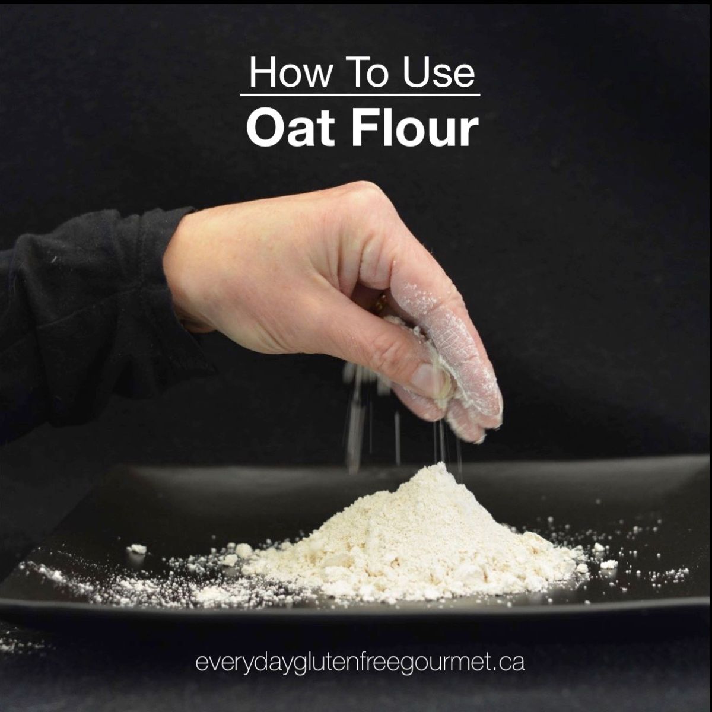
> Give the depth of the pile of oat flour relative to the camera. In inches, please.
33.6
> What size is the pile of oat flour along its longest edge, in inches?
6.3
